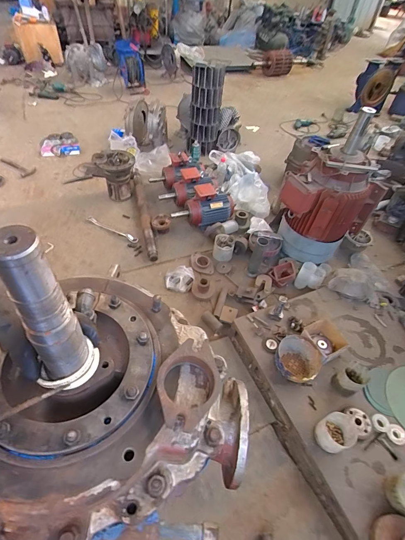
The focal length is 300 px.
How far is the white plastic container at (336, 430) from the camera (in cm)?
103.1
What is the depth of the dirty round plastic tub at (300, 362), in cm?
121.4
